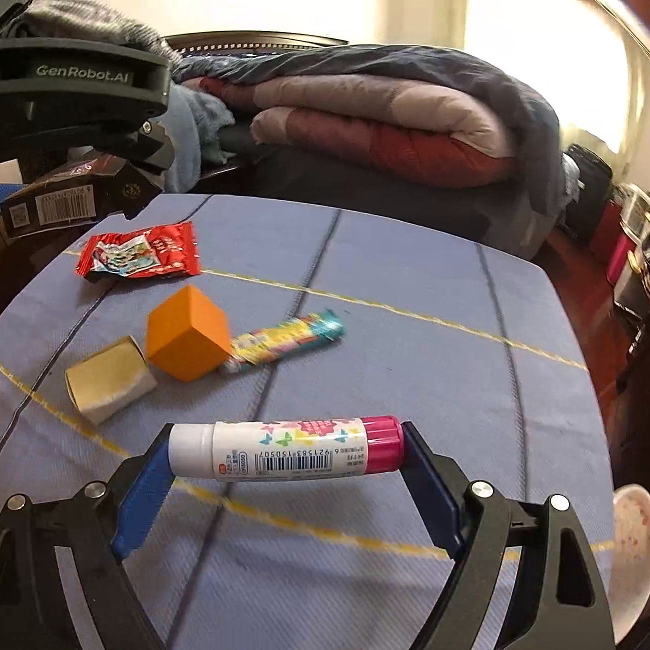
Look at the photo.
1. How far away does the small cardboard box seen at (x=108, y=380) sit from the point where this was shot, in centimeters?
15.6 cm.
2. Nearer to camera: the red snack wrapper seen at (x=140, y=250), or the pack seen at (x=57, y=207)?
The pack.
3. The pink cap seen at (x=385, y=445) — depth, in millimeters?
100 mm.
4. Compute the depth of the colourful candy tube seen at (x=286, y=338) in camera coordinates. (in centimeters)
18.4 cm.
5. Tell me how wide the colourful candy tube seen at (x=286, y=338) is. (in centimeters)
2.2 cm.
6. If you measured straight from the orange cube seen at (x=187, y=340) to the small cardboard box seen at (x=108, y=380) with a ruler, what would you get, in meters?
0.060 m.
